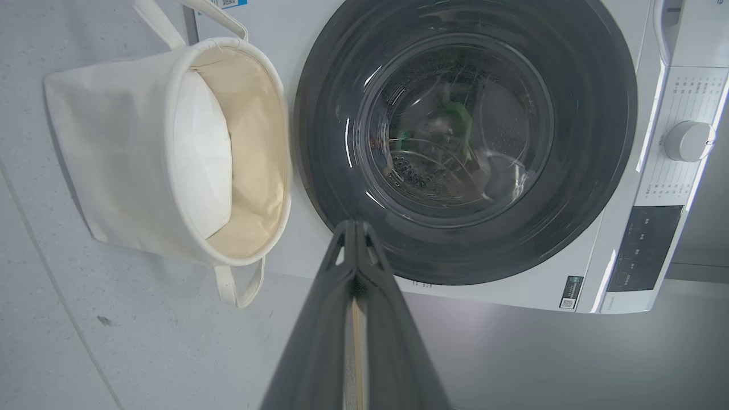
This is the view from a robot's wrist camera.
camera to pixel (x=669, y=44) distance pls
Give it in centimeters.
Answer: approximately 36.2cm
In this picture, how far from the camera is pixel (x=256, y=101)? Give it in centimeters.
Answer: approximately 34.6cm
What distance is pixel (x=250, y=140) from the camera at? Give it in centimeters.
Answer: approximately 37.6cm
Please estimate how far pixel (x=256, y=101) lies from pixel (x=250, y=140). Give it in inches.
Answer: approximately 2.2in
